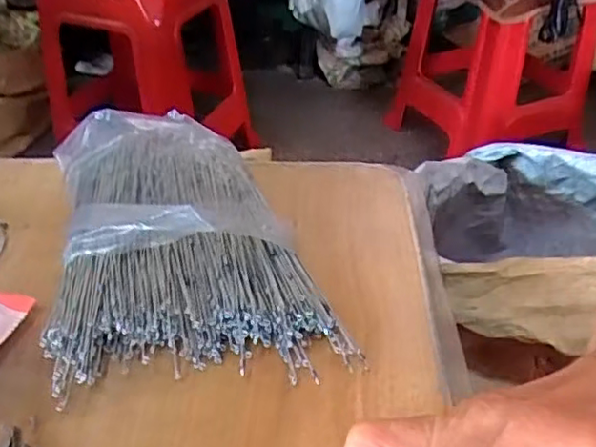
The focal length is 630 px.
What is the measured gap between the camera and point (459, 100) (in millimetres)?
1571

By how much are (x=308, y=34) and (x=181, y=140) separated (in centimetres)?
157.2

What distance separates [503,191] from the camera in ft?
2.48

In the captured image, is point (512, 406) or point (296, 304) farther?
point (296, 304)

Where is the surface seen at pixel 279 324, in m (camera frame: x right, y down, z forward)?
(-0.010, 0.055, 0.337)

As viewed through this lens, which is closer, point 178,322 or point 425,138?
point 178,322

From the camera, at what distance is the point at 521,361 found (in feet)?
1.84

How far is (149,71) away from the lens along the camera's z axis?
140.5cm

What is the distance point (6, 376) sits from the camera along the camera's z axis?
1.087 feet

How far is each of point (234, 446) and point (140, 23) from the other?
45.87 inches

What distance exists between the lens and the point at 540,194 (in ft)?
2.44

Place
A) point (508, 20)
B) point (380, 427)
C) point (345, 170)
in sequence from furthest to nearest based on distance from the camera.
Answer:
point (508, 20)
point (345, 170)
point (380, 427)

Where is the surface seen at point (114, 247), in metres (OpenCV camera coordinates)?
(-0.106, 0.014, 0.368)

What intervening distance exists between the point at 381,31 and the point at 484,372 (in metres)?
1.68

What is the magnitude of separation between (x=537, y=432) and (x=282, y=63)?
79.11 inches

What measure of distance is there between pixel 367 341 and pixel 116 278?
145 mm

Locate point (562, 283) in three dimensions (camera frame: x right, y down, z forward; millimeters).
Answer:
(198, 45, 463)

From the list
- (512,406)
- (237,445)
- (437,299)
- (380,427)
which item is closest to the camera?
(512,406)

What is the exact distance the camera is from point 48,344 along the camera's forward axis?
0.33 m

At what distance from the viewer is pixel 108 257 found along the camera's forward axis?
14.38 inches

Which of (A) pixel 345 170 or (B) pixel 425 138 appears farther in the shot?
(B) pixel 425 138

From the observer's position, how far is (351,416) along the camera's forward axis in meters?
0.31

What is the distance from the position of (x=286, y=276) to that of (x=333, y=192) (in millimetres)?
117
